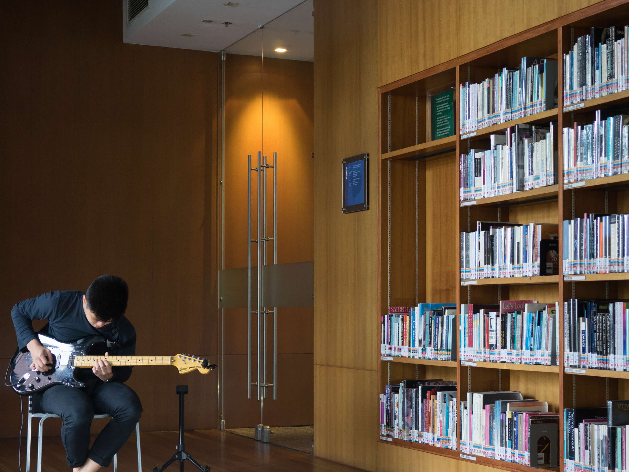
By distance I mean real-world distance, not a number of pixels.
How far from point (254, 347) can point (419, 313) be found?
289 centimetres

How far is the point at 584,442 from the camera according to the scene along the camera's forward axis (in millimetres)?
4451

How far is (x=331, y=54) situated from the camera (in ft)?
23.0

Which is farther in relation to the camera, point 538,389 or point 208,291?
point 208,291

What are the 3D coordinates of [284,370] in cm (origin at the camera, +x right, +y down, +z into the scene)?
(-25, 114, 824)

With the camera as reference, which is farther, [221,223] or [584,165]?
[221,223]

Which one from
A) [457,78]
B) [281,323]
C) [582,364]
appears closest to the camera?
[582,364]

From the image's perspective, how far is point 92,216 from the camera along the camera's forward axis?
28.7 ft

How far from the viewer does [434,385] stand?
5.79 m

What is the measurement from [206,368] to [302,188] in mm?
3525

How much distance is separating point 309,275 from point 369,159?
1409 mm

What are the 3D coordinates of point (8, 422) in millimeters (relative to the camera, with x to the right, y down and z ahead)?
(-2579, 1577, 8305)

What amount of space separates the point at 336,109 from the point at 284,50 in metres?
1.67

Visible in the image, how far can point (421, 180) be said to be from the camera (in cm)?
634

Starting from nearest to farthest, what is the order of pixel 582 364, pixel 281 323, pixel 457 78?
pixel 582 364, pixel 457 78, pixel 281 323

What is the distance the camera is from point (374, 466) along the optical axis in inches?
246

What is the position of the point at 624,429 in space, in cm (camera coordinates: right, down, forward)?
(137, 85, 421)

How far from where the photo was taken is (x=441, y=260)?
620 centimetres

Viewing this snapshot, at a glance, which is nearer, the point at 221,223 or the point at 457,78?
the point at 457,78

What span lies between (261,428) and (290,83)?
115 inches

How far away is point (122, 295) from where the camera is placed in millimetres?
4945

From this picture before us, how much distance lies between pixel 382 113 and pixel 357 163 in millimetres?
405

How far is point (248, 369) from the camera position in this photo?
28.1 feet
